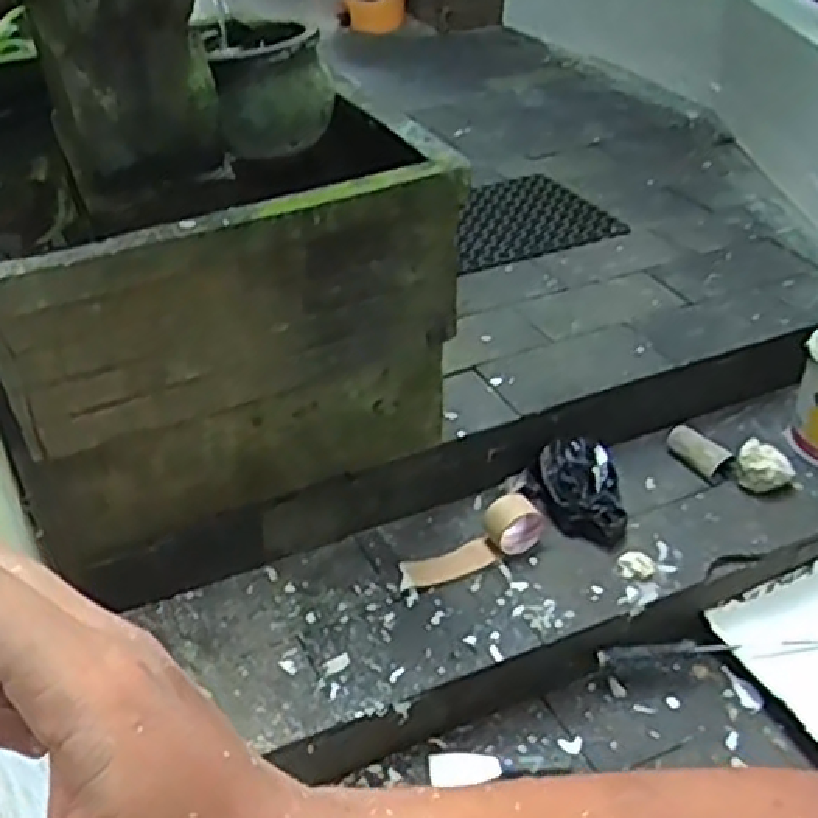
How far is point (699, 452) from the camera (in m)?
1.577
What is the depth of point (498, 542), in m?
1.391
